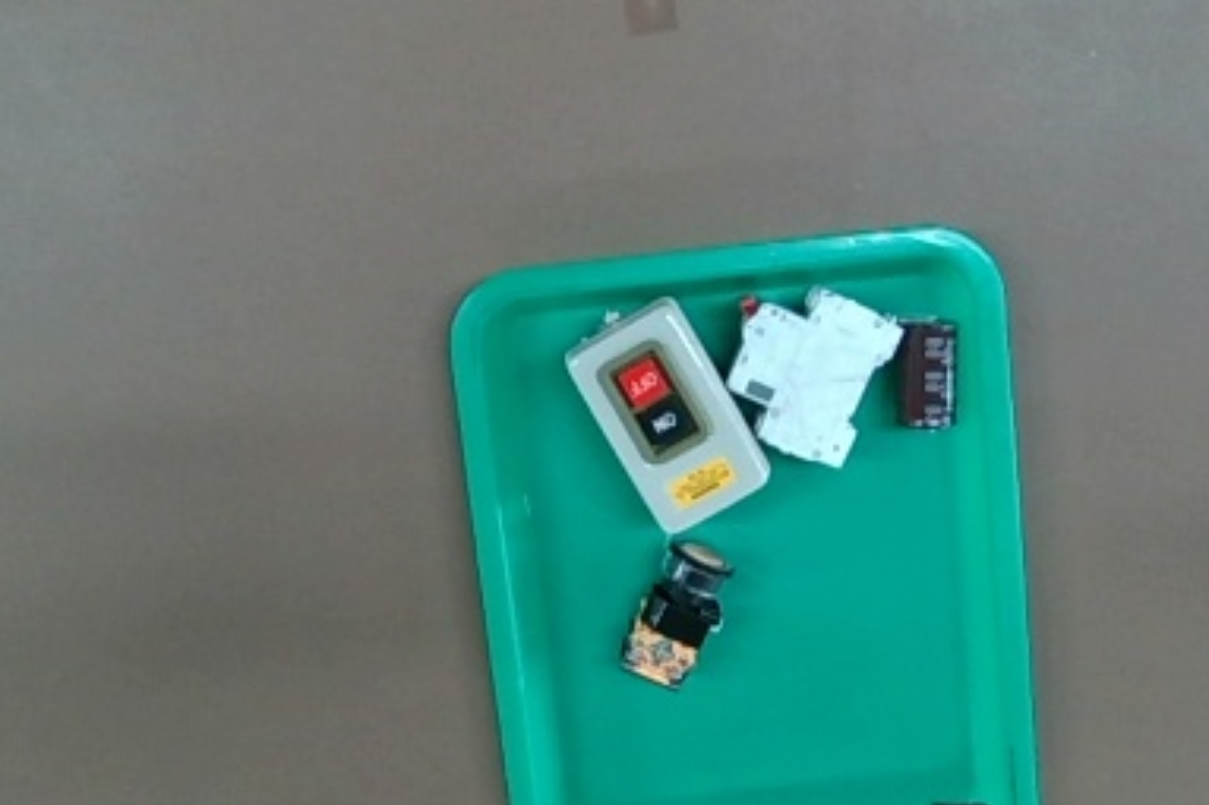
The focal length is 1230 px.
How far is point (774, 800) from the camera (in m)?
0.638
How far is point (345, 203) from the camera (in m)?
0.595
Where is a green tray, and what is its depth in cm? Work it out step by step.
Pixel: (863, 689)
Opposite edges: (483, 601), (1020, 546)
Apparent size = √((1020 − 483)² + (601 − 546)²) = 540 px
Physical size ≈ 26.4 cm
Distance = focal length × physical size / apparent size = 1230 × 26.4 / 540 = 60.1 cm
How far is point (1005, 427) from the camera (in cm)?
58.9
